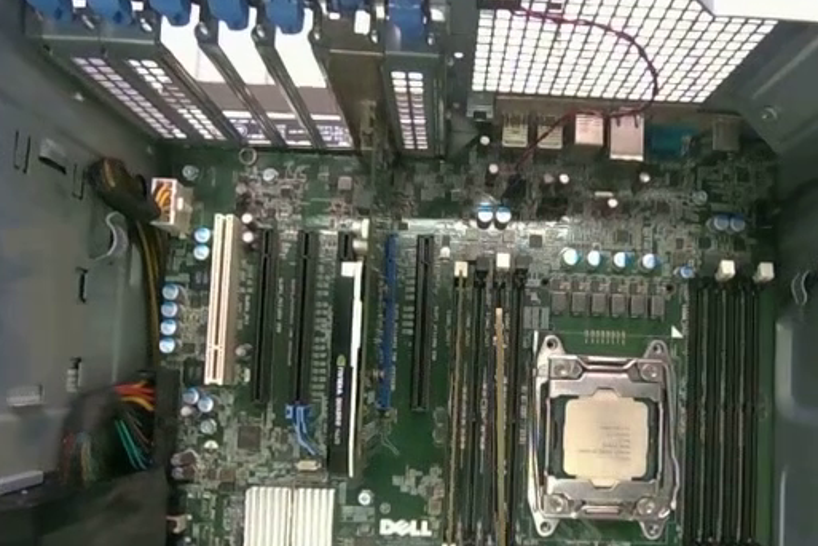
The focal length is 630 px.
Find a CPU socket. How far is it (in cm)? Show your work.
Location: (601, 411)
Endpoints: (602, 518), (604, 356)
Size in pixels = √((604 - 602)² + (518 - 356)²) = 162 px
True size ≈ 8.3 cm
Distance = focal length · true size / size in pixels = 630 · 8.3 / 162 = 32.3 cm
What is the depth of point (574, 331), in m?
0.33
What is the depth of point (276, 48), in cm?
23.1
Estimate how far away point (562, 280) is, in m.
0.33
